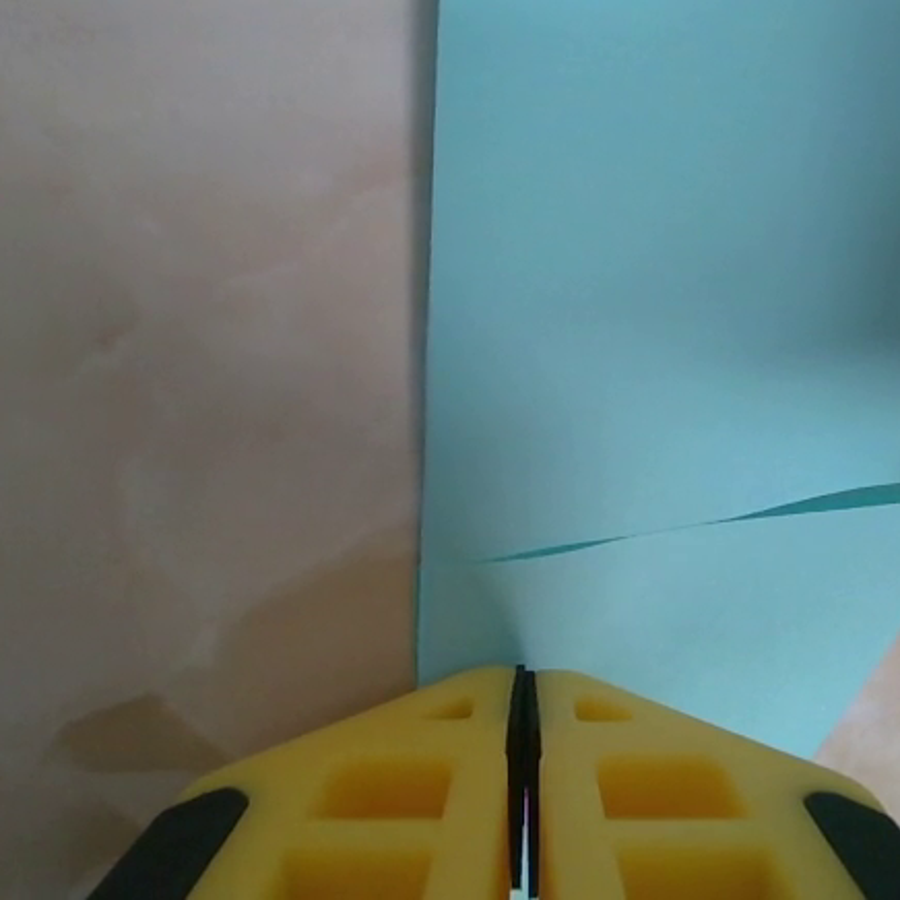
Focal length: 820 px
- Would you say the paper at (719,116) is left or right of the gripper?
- right
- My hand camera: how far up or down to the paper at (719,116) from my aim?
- 61 mm up
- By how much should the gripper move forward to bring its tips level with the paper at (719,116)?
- 36 mm
